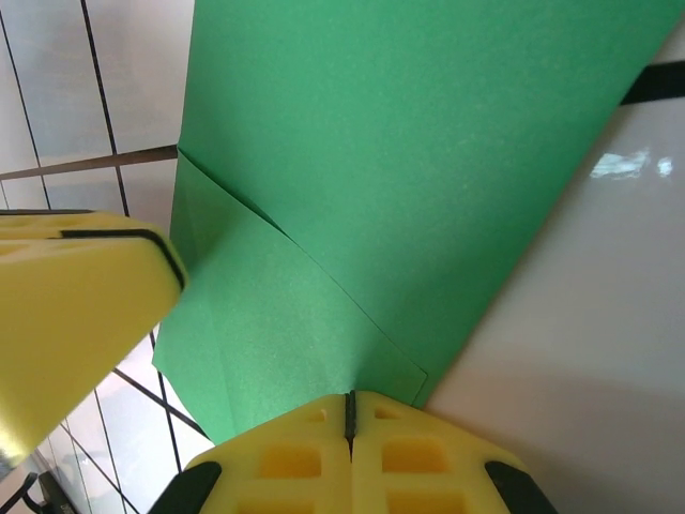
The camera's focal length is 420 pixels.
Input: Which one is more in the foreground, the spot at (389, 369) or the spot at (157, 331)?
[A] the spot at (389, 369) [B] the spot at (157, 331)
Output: A
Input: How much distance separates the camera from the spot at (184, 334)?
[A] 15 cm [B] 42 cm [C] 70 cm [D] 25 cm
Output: A
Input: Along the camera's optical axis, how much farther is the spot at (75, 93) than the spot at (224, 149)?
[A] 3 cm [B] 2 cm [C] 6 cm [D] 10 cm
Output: C
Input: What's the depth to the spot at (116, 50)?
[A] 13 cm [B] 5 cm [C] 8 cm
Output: A
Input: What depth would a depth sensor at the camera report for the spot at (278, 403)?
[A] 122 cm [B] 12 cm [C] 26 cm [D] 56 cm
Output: B
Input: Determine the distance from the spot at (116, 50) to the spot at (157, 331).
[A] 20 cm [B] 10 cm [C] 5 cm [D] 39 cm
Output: B
